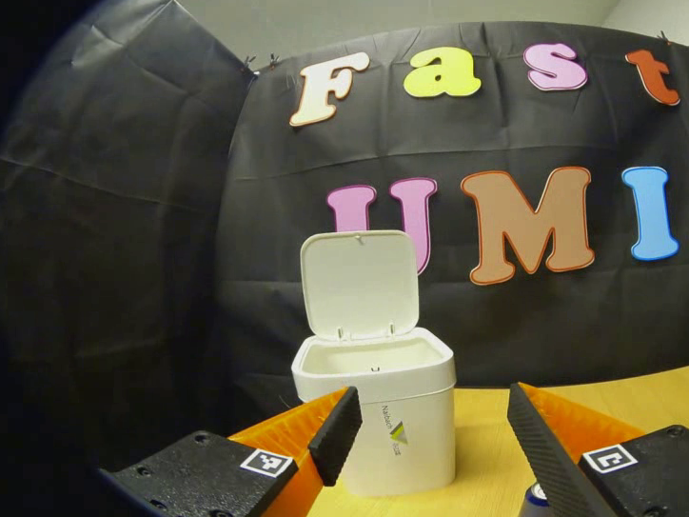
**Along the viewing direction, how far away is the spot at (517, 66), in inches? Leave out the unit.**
22.9

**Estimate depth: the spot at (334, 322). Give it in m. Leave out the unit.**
0.495

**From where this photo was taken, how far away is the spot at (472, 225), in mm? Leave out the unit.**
658

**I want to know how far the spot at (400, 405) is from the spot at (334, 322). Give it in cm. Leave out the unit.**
21.5

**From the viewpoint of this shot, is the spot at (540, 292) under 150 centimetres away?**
Yes.

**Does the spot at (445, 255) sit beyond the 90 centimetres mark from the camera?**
No.

